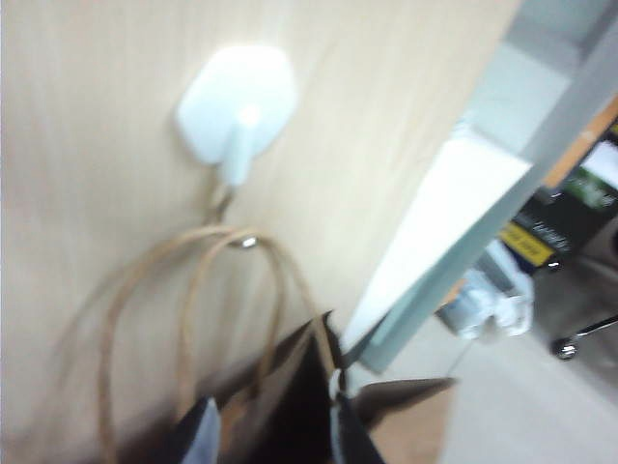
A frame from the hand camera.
farther one between point (531,335) and the prong at (246,243) = point (531,335)
camera range to point (125,266) (cm) = 11.5
camera distance difference point (494,417) vs point (489,233) (cm) = 40.6
estimated depth of point (238,366) (cm) = 22.1
point (247,112) range from camera (cm) = 9.8
distance camera to point (275,106) (cm) = 10.6
point (494,417) distance from the prong at (246,243) (cm) = 126.8
